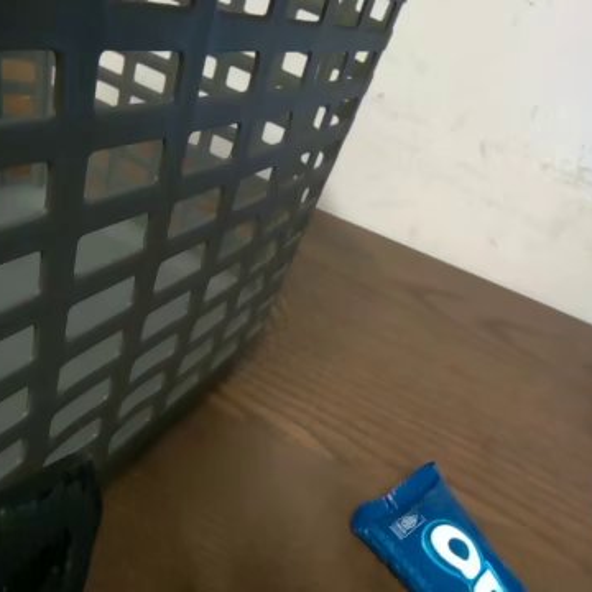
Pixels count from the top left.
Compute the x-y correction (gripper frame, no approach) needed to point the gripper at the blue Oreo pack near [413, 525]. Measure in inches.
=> 1.3 inches right and 6.0 inches down.
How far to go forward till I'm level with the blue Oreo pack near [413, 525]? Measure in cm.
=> 12.3 centimeters.
